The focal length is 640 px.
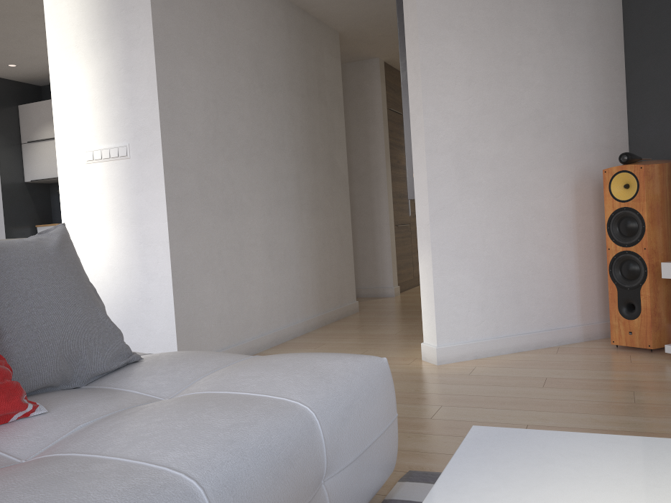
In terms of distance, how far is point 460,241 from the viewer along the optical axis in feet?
11.5

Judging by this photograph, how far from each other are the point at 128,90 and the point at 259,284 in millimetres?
1469

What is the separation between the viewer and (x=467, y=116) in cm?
351

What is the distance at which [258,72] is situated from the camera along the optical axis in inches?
171

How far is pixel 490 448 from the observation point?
37.6 inches

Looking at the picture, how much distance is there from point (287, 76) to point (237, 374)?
3.49 meters

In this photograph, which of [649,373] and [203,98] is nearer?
[649,373]

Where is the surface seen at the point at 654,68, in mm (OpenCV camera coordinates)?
(1867, -1069, 3706)

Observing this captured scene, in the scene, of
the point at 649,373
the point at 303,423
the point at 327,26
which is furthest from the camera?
the point at 327,26

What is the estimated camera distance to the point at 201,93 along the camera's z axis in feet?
12.2

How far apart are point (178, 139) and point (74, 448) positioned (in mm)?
2565

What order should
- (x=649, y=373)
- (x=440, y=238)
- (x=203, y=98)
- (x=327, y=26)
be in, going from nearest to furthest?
(x=649, y=373) → (x=440, y=238) → (x=203, y=98) → (x=327, y=26)

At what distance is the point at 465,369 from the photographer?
331 centimetres

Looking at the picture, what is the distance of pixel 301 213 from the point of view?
4.82 metres

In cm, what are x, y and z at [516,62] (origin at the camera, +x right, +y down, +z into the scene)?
(103, -107, 362)

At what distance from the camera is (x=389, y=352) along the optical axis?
12.7 feet

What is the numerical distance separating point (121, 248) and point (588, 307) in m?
2.75

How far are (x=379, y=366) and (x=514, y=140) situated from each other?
7.39ft

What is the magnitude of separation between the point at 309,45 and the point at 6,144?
11.4ft

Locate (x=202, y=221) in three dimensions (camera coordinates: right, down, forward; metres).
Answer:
(-0.77, -0.17, 3.67)

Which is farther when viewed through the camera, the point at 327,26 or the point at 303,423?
the point at 327,26

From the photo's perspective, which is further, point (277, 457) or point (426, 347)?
point (426, 347)

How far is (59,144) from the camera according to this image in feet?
12.0
